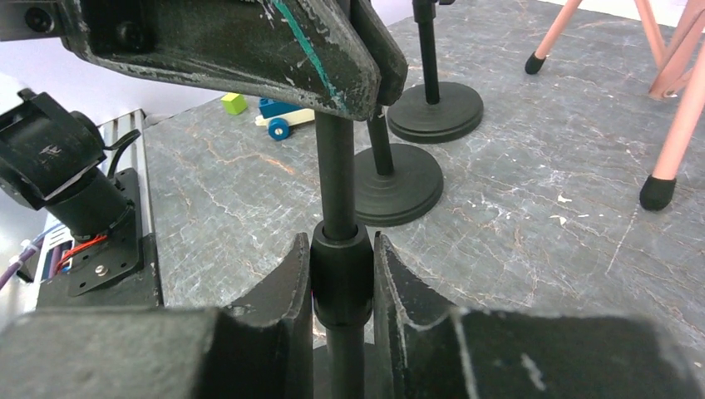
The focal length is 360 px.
[request] How far to go forward till I'm level with the black clip stand near (x=434, y=115)?
A. 412 mm
B. 675 mm
C. 252 mm
D. 154 mm
[reply] C.
[request] In order to align with the toy car, should the arm translate left or right?
A. left
B. right
[reply] A.
[request] I'm aiming for the black clip stand near (x=434, y=115): left or right from here?
A. right
B. left
[reply] A.
[request] How far is the toy car beyond where the jaws currently end, along the gripper axis?
A. 181 mm
B. 297 mm
[reply] B.
